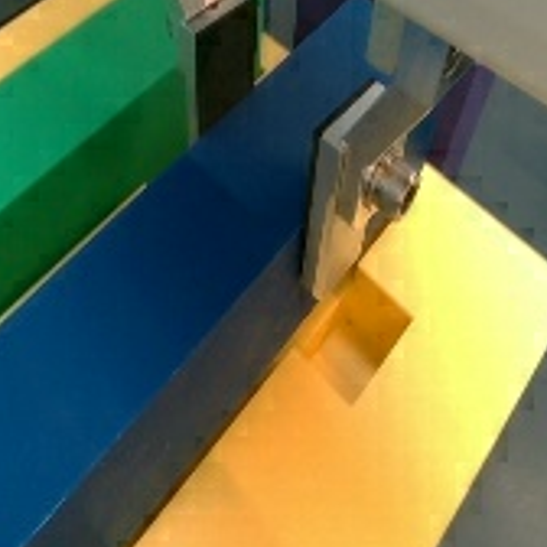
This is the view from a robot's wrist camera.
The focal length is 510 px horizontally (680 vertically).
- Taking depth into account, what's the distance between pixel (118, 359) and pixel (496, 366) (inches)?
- Best guess: 4.6in.
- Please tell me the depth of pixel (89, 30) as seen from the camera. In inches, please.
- Around 7.1in.
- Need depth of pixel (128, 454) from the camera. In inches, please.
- Maybe 4.1in.
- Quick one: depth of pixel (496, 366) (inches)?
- 6.4in, roughly.
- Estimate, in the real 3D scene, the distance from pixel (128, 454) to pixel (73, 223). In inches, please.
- About 3.4in apart.
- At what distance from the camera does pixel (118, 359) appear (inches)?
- Around 4.1in.
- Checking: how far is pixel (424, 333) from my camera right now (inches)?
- Depth: 6.5in.
